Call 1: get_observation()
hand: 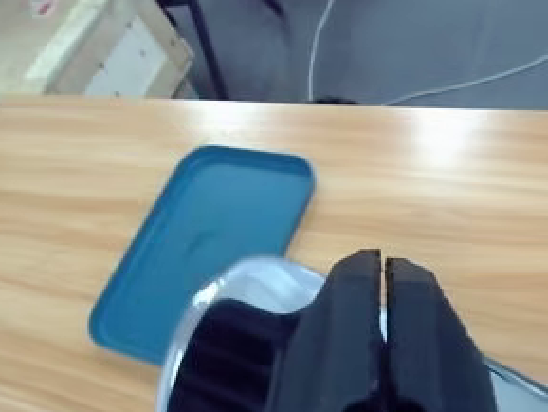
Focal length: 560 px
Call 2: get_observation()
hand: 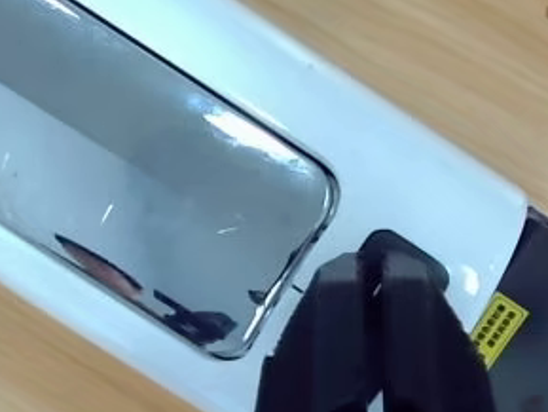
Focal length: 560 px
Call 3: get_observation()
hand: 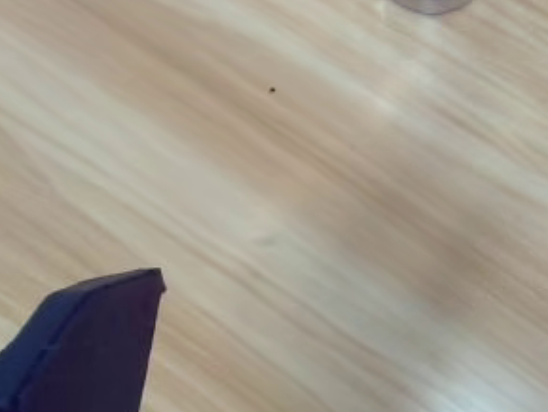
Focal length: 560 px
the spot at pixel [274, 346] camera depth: 0.313 metres
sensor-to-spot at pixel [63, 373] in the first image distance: 0.549 metres
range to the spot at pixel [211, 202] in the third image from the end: 0.600 metres
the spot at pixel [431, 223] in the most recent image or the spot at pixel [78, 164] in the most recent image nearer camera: the spot at pixel [431, 223] in the most recent image
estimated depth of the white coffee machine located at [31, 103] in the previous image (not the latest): 0.136 metres
